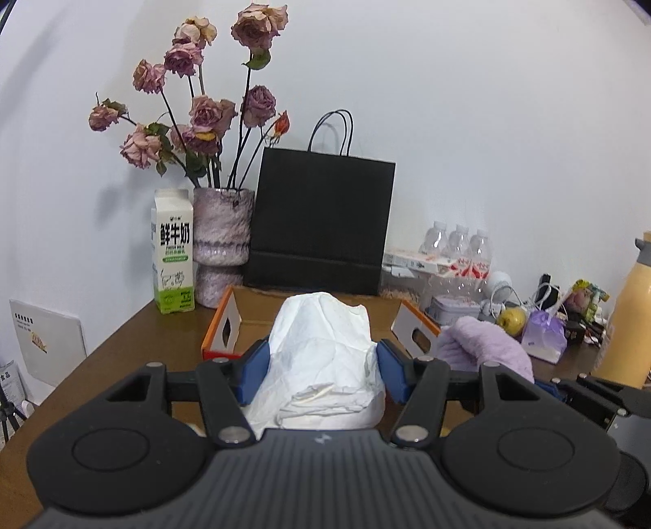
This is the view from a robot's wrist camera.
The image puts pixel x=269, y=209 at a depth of 56.2 cm.
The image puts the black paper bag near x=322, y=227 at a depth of 57.3 cm.
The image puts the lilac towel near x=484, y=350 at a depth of 18.0 cm.
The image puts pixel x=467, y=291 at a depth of 69.0 cm.
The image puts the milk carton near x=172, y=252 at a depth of 51.7 cm.
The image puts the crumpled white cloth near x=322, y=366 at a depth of 13.1 cm.
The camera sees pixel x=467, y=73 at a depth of 60.2 cm.
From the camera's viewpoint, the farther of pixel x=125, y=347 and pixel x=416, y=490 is pixel x=125, y=347.
